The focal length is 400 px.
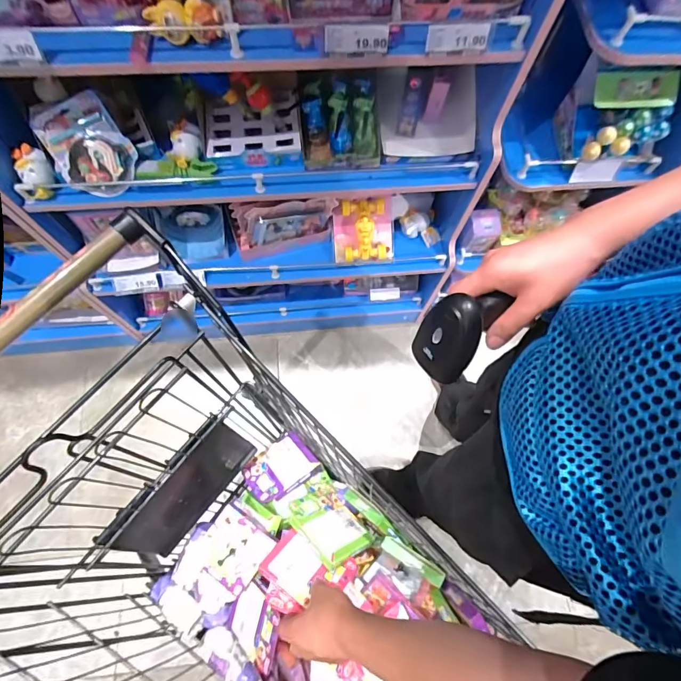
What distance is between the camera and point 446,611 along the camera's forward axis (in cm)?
59.3

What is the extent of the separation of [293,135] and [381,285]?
0.578 metres

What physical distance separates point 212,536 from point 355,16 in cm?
82.1

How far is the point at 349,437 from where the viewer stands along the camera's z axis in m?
1.215

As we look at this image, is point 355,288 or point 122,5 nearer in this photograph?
point 122,5

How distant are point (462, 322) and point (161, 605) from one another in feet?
2.273

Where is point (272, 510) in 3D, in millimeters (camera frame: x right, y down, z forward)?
(-115, 286, 675)

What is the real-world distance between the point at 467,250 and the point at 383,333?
16.34 inches

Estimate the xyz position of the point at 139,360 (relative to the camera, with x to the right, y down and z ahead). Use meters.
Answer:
(-0.620, 0.062, 1.239)

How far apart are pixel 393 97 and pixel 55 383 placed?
3.966ft

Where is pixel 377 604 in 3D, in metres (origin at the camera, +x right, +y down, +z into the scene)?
(0.055, 0.399, 0.607)

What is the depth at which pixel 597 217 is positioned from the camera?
0.354m

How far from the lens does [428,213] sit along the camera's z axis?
1.018 m

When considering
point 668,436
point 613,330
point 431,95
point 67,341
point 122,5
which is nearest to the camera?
point 668,436

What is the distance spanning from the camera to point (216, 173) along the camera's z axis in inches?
29.78

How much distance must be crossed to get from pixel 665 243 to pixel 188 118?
2.700 feet

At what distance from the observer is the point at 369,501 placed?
2.067ft

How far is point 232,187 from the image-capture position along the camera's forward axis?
76.1 cm

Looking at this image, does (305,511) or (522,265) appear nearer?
(522,265)

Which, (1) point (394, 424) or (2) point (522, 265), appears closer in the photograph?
(2) point (522, 265)

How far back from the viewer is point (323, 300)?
122.2cm

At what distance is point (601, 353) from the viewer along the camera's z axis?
255mm

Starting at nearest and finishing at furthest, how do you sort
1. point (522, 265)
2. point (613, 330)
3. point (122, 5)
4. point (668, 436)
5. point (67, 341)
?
point (668, 436) < point (613, 330) < point (522, 265) < point (122, 5) < point (67, 341)
